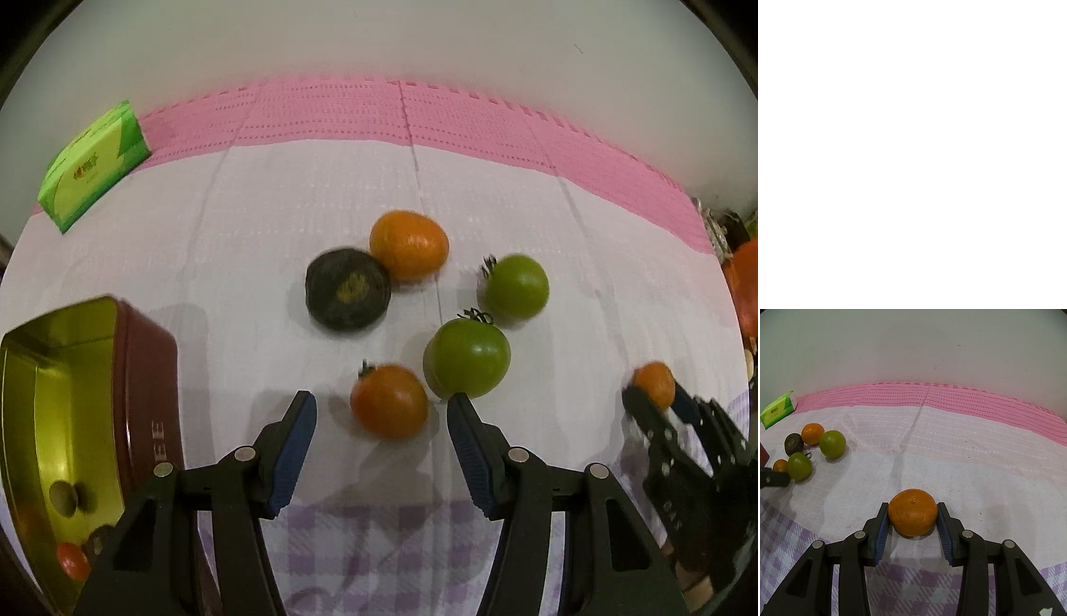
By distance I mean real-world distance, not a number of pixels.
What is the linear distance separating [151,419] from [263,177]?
17.1 centimetres

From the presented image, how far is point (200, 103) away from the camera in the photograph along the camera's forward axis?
228 millimetres

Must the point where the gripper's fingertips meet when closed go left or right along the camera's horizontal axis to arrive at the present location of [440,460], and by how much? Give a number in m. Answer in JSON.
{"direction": "right", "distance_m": 0.029}

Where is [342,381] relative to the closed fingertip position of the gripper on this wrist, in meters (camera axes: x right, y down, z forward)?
(-0.017, -0.006, 0.004)

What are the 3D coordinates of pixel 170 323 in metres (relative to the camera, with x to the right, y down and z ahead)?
(-0.120, 0.001, 0.135)

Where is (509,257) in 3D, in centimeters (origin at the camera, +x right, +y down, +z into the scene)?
(6.6, -3.2, 13.7)

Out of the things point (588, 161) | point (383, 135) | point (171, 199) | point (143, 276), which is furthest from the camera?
point (588, 161)

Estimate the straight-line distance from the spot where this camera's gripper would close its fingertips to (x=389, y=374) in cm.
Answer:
2.4

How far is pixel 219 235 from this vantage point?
0.521 feet

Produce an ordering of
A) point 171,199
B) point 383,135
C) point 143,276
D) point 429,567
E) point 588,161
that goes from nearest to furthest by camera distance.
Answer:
point 429,567 → point 143,276 → point 171,199 → point 383,135 → point 588,161

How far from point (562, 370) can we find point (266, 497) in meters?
0.163

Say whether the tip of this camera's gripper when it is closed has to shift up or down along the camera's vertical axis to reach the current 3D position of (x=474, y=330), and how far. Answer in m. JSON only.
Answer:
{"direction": "up", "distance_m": 0.031}

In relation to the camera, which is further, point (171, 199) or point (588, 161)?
point (588, 161)

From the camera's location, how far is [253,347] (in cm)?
13.6

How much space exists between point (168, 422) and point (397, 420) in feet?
0.359

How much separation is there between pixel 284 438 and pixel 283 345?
0.063 meters

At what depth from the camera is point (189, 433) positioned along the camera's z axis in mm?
115

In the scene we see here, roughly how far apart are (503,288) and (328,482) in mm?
124

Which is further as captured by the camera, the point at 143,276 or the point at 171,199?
the point at 171,199

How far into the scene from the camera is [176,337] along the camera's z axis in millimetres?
133

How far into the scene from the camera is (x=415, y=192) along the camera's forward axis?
0.184 metres

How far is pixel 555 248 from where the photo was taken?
0.592 ft

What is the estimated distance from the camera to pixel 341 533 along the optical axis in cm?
10.6

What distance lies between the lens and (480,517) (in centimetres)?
11.4

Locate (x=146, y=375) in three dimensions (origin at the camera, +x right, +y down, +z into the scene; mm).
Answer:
(-105, 25, 99)

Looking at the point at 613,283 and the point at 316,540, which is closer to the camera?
the point at 316,540

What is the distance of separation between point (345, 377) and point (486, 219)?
0.456ft
